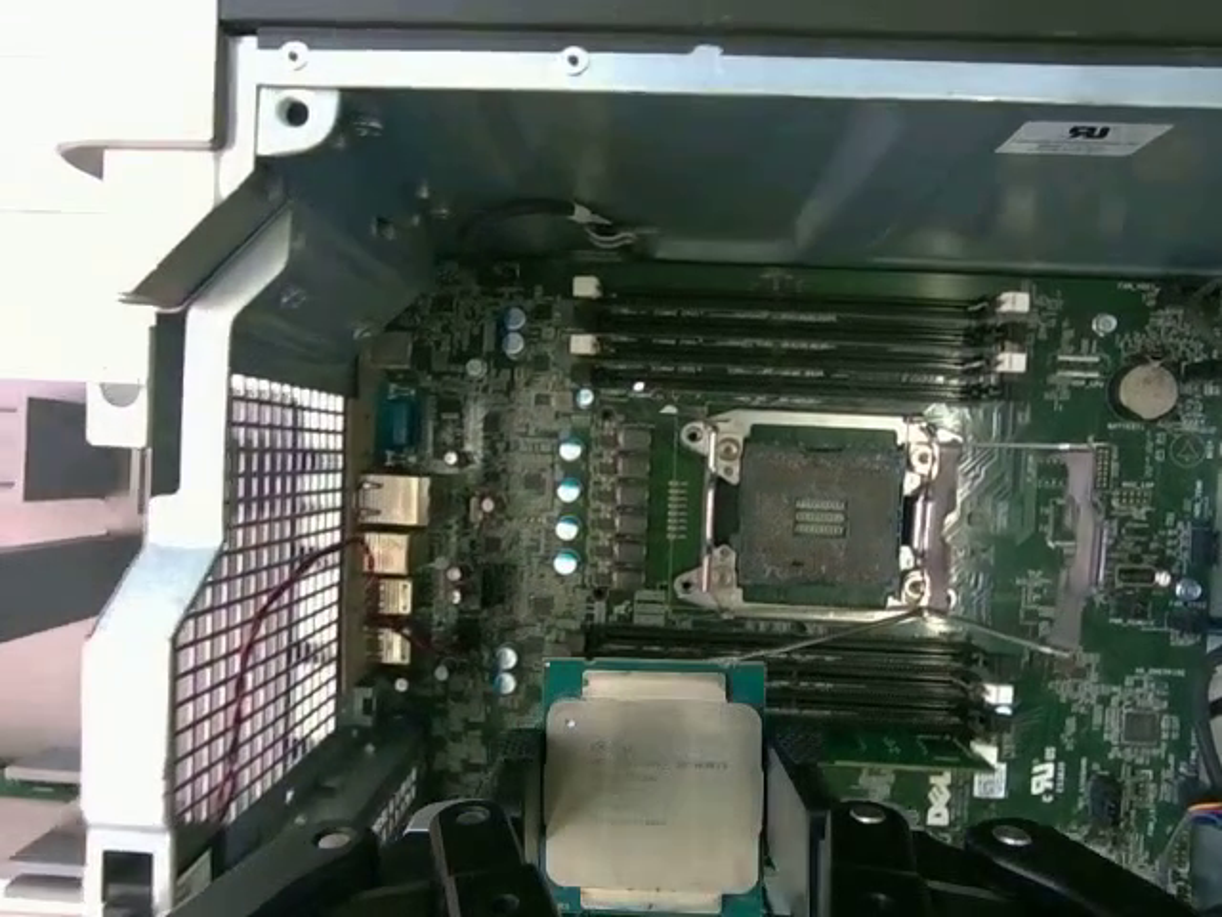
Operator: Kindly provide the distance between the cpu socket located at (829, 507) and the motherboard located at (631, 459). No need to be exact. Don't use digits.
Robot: Seven centimetres.
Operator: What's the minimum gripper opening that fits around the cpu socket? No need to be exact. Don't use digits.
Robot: Nine centimetres.
